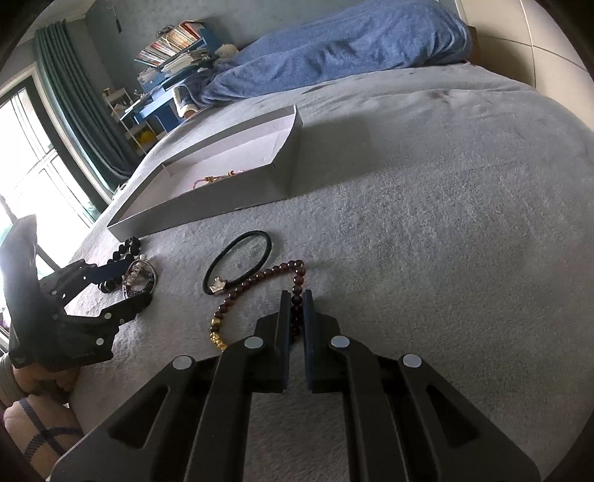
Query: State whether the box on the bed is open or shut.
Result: The box is open, with its inside visible.
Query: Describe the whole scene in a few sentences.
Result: A gripper with two dark jaws reaches over a bed with a grey cover, where a beaded bracelet, a black band and a shallow grey box lie. A second dark gripper is at the left, near black beads and a hand at the edge of the view. Behind the bed are a bunched blue cover, a cluttered blue desk with books, and a window with a dark teal curtain.
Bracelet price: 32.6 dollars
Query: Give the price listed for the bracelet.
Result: The bracelet is listed at 32.6 dollars.
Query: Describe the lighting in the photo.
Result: Bright daylight comes in through the window on the left, leaving the grippers dark.
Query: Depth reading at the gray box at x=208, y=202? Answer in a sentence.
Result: In camera coordinates, the gray box at x=208, y=202 has a depth of 20.6 cm.
